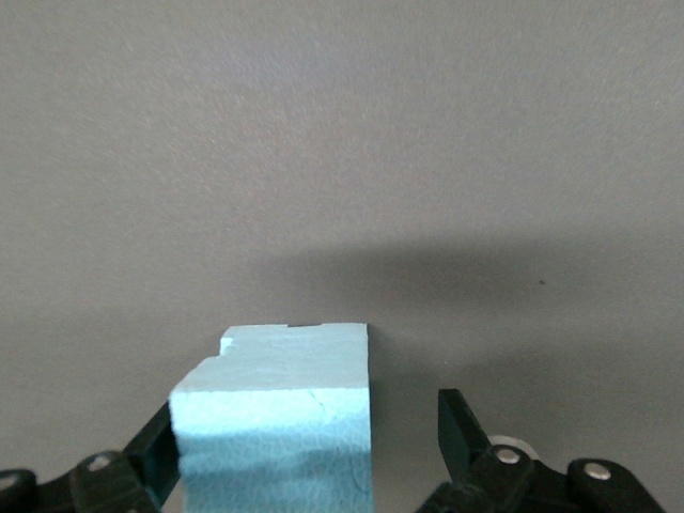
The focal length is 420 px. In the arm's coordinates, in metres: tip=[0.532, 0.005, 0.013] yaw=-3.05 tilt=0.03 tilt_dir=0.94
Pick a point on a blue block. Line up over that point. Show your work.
Blue block: at (280, 417)
Going straight down, the gripper lands at: (319, 417)
Offset right in the picture ≈ -0.006 m
Offset up in the picture ≈ 0.026 m
Picture right, in the arm's axes = (cos(yaw), sin(yaw)) = (cos(-3.05), sin(-3.05)) = (-0.996, -0.091)
Picture up, in the arm's axes = (-sin(yaw), cos(yaw)) = (0.091, -0.996)
Move = offset right × picture right + offset up × picture up = -0.006 × (-0.996, -0.091) + 0.026 × (0.091, -0.996) = (0.008, -0.025) m
New position = tip + move = (0.532, 0.005) + (0.008, -0.025) = (0.540, -0.020) m
Distance to move = √(0.008² + (-0.025)²) = 0.026 m
Lined up before moving (within 0.02 m)? 0.026 ≥ 0.02, so no
